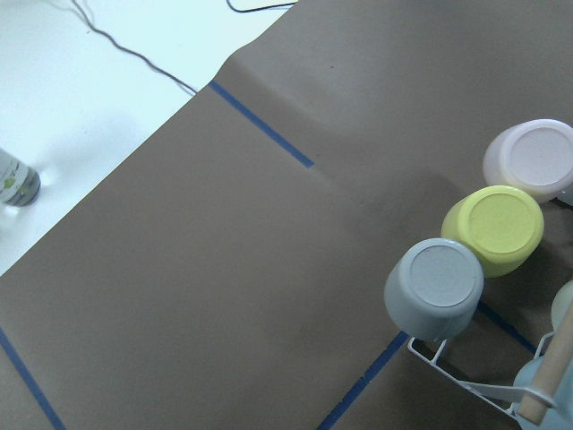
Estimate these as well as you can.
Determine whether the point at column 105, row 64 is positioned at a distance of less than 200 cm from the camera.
Yes
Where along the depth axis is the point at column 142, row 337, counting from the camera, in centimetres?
About 47.1 cm
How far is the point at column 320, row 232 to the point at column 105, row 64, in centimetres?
About 54.1 cm
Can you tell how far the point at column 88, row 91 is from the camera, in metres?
About 0.736 m
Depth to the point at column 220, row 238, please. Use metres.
About 0.497 m
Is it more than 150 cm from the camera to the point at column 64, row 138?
No
